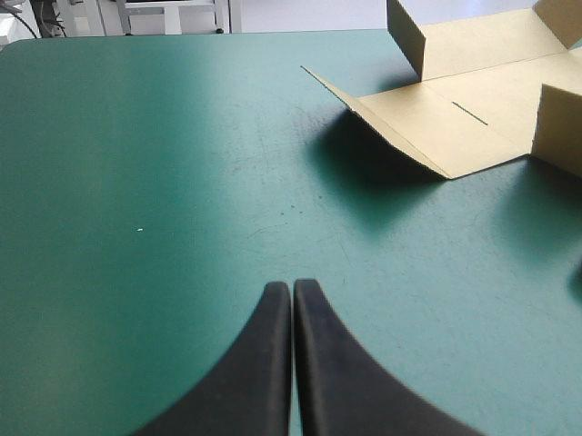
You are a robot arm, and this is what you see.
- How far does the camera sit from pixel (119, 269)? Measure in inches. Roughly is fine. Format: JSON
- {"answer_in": 14}
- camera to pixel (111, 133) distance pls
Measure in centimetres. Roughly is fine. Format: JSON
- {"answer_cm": 50}
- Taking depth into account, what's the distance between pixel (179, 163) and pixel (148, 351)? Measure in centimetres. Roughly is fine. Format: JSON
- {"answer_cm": 21}
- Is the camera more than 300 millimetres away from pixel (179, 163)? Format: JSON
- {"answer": true}
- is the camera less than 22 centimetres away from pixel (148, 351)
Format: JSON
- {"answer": false}
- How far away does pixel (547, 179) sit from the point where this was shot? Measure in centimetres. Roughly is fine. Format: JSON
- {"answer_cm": 45}
